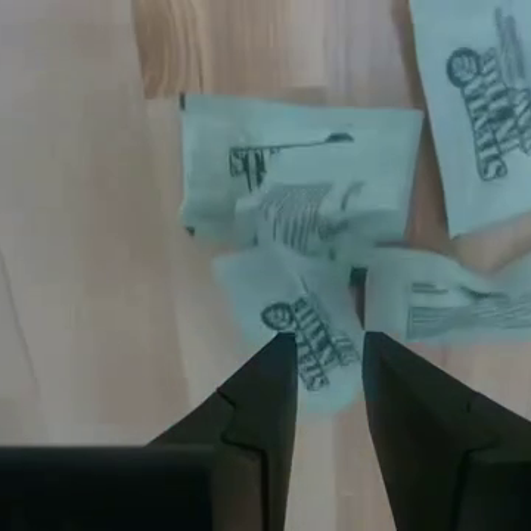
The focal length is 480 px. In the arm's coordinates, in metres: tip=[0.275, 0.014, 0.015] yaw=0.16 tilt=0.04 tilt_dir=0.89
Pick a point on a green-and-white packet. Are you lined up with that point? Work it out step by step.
Green-and-white packet: pixel (288, 294)
Spot straight below the gripper: (321, 312)
Gap right in the image ~ -0.009 m
Gap up in the image ~ 0.006 m
Image right, in the arm's axes = (cos(yaw), sin(yaw)) = (cos(0.16), sin(0.16)) = (0.987, 0.159)
Image up, in the arm's axes = (-sin(yaw), cos(yaw)) = (-0.159, 0.987)
Move = gap right * image right + gap up * image up = -0.009 * (0.987, 0.159) + 0.006 * (-0.159, 0.987) = (-0.010, 0.004) m
New position = tip + move = (0.275, 0.014) + (-0.010, 0.004) = (0.265, 0.018) m
Length of the move = sqrt((-0.010)**2 + 0.004**2) = 0.011 m
Lined up (within 0.02 m)? 0.011 < 0.02, so yes
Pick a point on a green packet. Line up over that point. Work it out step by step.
Green packet: pixel (484, 39)
Spot straight below the gripper: (321, 312)
Gap right in the image ~ 0.038 m
Gap up in the image ~ 0.068 m
Image right, in the arm's axes = (cos(yaw), sin(yaw)) = (cos(0.16), sin(0.16)) = (0.987, 0.159)
Image up, in the arm's axes = (-sin(yaw), cos(yaw)) = (-0.159, 0.987)
Move = gap right * image right + gap up * image up = 0.038 * (0.987, 0.159) + 0.068 * (-0.159, 0.987) = (0.027, 0.073) m
New position = tip + move = (0.275, 0.014) + (0.027, 0.073) = (0.302, 0.087) m
Length of the move = sqrt(0.027**2 + 0.073**2) = 0.078 m
Already lined up (within 0.02 m)? 0.078 >= 0.02, so no
